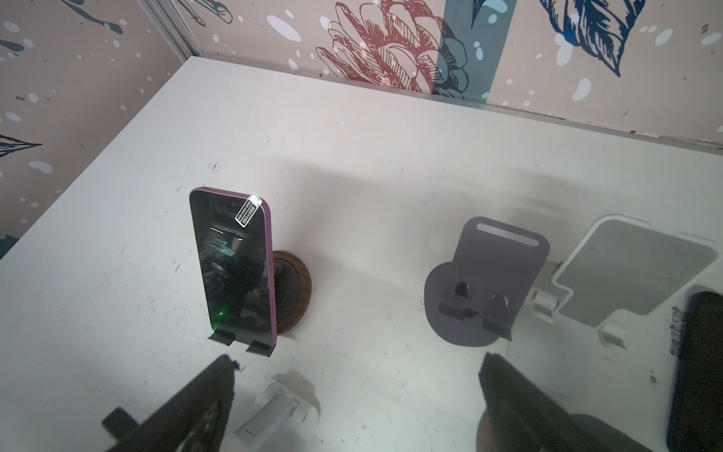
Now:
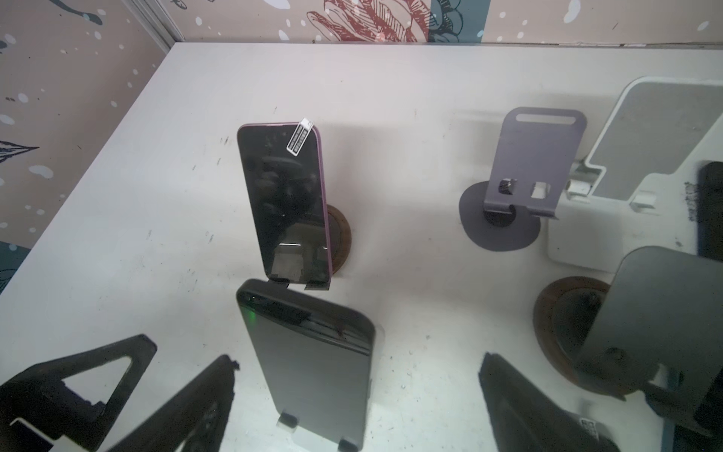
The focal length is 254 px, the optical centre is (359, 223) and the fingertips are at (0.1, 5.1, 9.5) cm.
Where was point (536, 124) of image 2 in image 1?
[496, 237]
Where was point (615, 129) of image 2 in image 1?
[584, 257]
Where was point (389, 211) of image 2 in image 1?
[354, 275]
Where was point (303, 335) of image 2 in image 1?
out of view
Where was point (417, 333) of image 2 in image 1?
[353, 419]
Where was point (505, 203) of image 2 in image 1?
[460, 305]
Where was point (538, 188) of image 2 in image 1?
[499, 296]
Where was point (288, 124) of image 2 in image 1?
[238, 197]
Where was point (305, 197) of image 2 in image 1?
[251, 267]
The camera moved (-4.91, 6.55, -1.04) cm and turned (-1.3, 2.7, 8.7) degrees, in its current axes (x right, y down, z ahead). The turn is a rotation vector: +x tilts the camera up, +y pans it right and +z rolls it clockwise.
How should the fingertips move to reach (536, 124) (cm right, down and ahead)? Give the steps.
Same point in image 1: (496, 237)
Lens distortion: small, but non-square pixels can throw off triangulation
Depth by eye ~ 20.5 cm
Right of the camera ~ 14.3 cm
Down from the camera ~ -7.4 cm
From the fingertips = (right, down, depth) - fingertips = (14.3, -7.4, 20.5) - (0.1, 5.1, 9.5) = (14.2, -12.5, 11.0) cm
Is that point where the fingertips would close? no
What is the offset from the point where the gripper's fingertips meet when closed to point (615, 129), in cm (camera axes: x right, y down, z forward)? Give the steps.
Same point in image 1: (584, 257)
Lens distortion: small, but non-square pixels can throw off triangulation
Depth by eye ~ 20.4 cm
Right of the camera ~ 20.7 cm
Down from the camera ~ -7.1 cm
From the fingertips = (right, down, depth) - fingertips = (20.7, -7.1, 20.4) - (0.1, 5.1, 9.5) = (20.6, -12.2, 10.9) cm
Is that point where the fingertips would close? no
